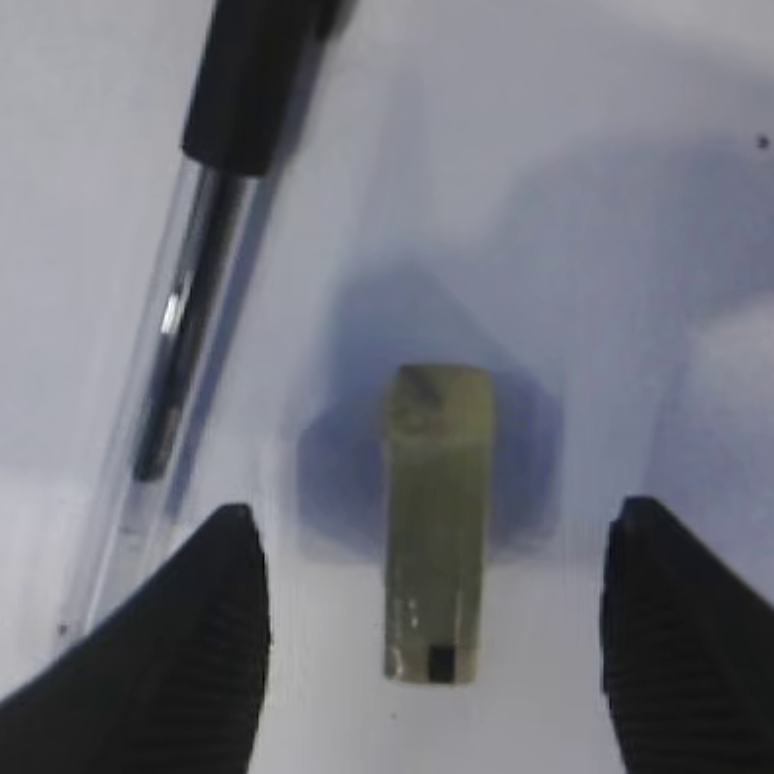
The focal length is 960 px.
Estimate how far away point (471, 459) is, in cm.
10.7
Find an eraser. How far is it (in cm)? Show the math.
Position in the image: (435, 518)
Edge pixels: (431, 682), (442, 365)
Apparent size = √((442 − 431)² + (682 − 365)²) = 317 px
Real size ≈ 3.8 cm
Depth = focal length × real size ÷ apparent size = 960 × 3.8 ÷ 317 = 11.5 cm
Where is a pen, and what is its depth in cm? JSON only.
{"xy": [210, 247], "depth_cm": 11.7}
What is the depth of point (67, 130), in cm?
11.5
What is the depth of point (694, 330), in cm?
12.2
